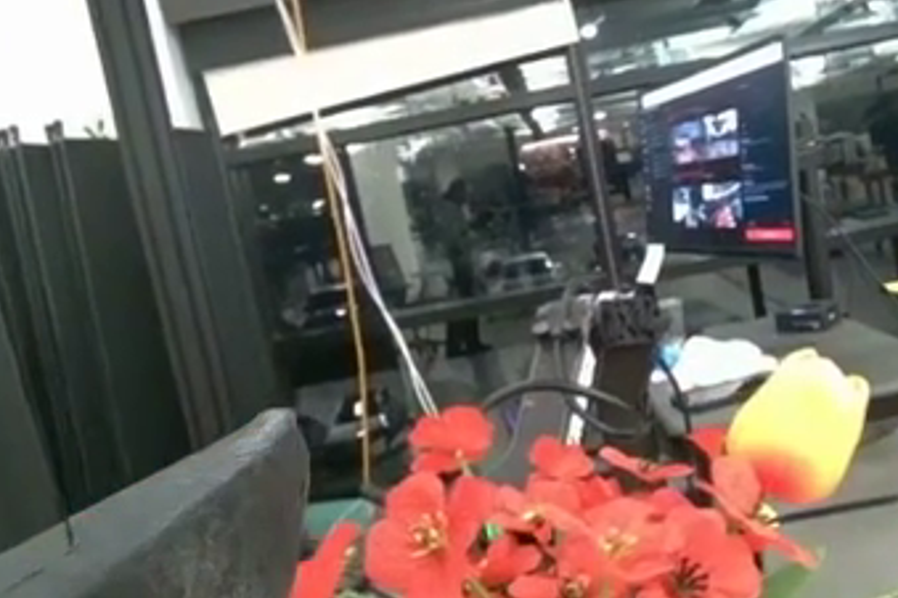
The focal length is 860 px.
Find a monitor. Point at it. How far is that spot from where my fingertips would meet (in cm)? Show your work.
Where the fingertips would meet: at (629, 440), depth: about 10.9 cm
Monitor: at (716, 120), depth: about 139.5 cm
Forward = object depth - fingertip depth = 139.5 - 10.9 = 128.6 cm
Right of the fingertips: about 26.7 cm
Down from the fingertips: about -30.4 cm
Distance = sqrt(forward^2 + right^2 + down^2) = sqrt(128.6^2 + 26.7^2 + (-30.4)^2) = 134.8 cm
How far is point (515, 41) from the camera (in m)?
3.498
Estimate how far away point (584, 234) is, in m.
3.630
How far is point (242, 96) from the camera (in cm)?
348.8
